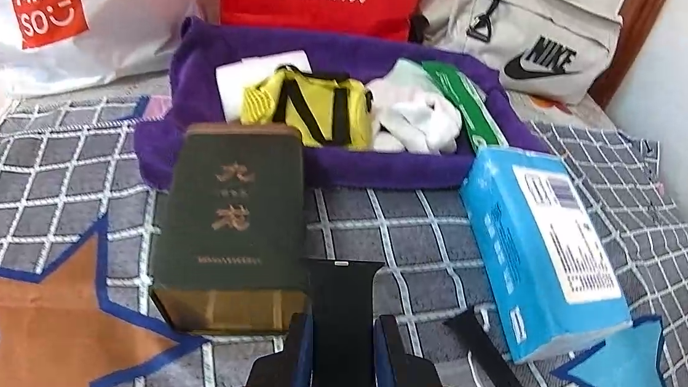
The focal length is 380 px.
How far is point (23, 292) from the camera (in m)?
0.19
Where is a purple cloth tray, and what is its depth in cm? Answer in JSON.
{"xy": [200, 75], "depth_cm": 31.3}
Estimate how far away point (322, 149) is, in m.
0.27
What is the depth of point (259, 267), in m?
0.17
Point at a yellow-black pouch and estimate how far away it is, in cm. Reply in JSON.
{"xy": [311, 104], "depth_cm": 29.7}
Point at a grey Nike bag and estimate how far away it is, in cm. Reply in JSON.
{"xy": [525, 36], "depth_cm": 40.1}
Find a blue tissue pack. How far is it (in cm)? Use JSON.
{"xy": [539, 246], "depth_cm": 22.2}
